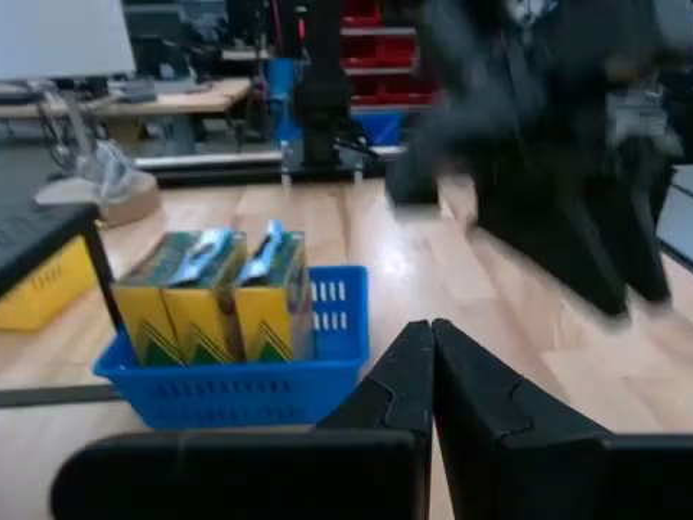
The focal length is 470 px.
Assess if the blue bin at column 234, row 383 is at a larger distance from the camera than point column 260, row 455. yes
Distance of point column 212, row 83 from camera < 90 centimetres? no
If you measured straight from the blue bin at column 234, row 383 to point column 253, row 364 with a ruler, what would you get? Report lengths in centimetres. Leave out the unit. 1.7
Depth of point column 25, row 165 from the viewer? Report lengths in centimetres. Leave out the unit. 364.3
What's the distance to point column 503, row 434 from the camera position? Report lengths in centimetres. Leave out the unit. 5.7
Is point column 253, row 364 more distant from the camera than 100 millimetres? yes
